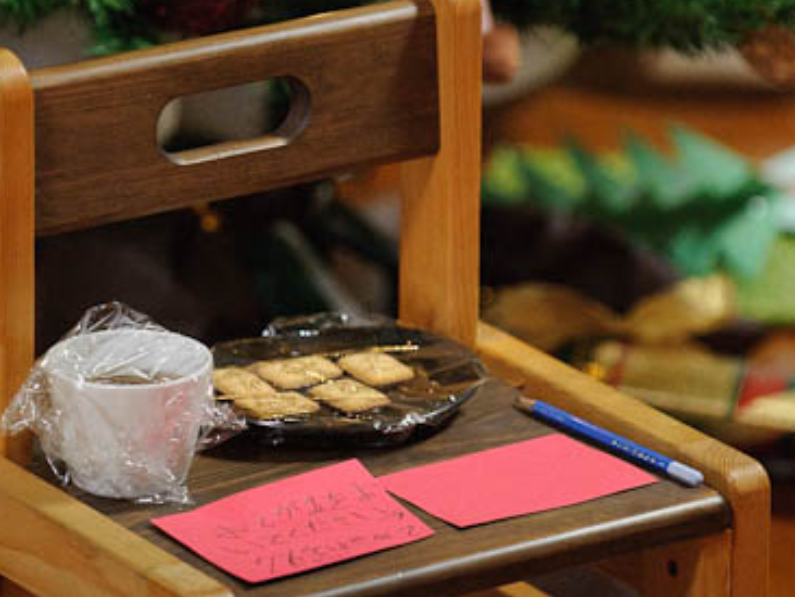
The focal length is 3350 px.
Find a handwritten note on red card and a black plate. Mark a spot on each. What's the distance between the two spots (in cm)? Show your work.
Handwritten note on red card: at (296, 524), depth: about 158.2 cm
Black plate: at (402, 400), depth: about 168.6 cm
Difference in the image plane: about 7.1 cm
Depth difference = 168.6 - 158.2 = 10.4 cm
Straight-line distance = sqrt(difference in the image plane^2 + depth difference^2) = sqrt(7.1^2 + 10.4^2) = 12.6 cm
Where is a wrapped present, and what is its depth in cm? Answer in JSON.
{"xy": [743, 402], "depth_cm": 235.6}
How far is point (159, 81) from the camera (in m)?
1.67
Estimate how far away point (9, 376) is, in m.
1.65
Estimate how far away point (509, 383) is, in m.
1.77
